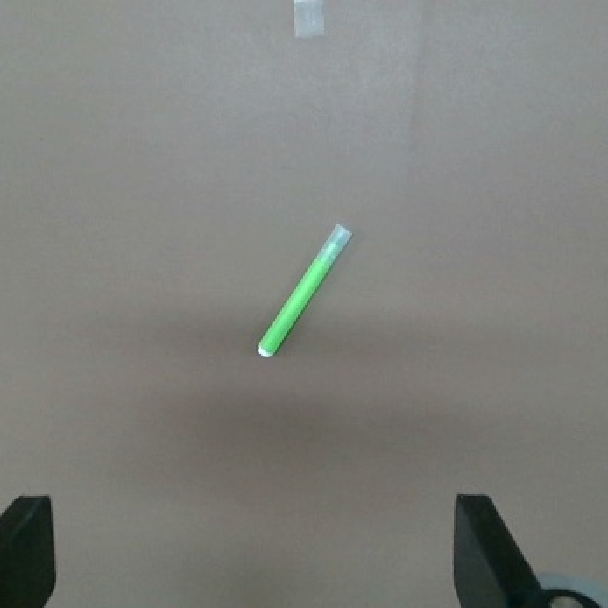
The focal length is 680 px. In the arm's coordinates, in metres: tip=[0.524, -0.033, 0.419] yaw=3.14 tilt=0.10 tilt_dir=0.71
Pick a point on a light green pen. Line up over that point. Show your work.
Light green pen: pixel (340, 235)
Spot straight below the gripper: (322, 250)
Error right in the image ≈ 0.016 m
Error up in the image ≈ 0.012 m
Image right, in the arm's axes = (cos(yaw), sin(yaw)) = (cos(3.14), sin(3.14)) = (-1.000, 0.002)
Image up, in the arm's axes = (-sin(yaw), cos(yaw)) = (-0.002, -1.000)
Move = error right × image right + error up × image up = 0.016 × (-1.000, 0.002) + 0.012 × (-0.002, -1.000) = (-0.016, -0.012) m
Goal = tip + move = (0.524, -0.033) + (-0.016, -0.012) = (0.508, -0.045) m
Distance to move = √((-0.016)² + (-0.012)²) = 0.02000 m
Lined up already (within 0.02 m)? 0.02000 ≥ 0.02, so no
